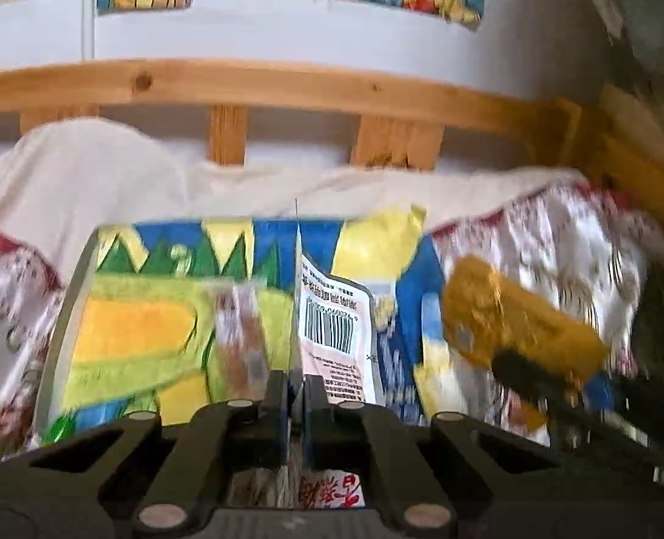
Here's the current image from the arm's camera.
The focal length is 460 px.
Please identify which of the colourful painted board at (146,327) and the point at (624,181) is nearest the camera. colourful painted board at (146,327)
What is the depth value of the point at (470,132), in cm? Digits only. 60.1
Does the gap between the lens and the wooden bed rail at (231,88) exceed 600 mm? No
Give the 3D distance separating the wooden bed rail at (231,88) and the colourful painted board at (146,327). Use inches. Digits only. 11.8
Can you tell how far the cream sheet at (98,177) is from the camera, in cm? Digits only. 45.1
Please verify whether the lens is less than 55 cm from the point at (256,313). Yes
